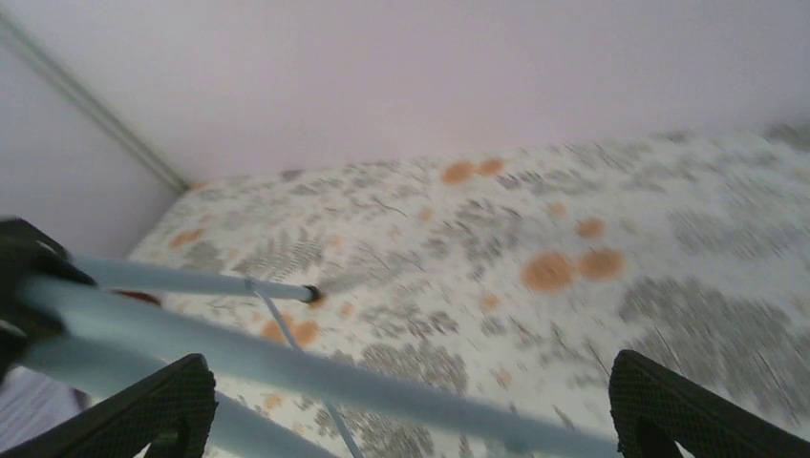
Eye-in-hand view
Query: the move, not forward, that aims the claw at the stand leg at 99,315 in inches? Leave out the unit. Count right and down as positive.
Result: (-3.5, -0.1)
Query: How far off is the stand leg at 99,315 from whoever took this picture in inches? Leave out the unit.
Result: 4.5
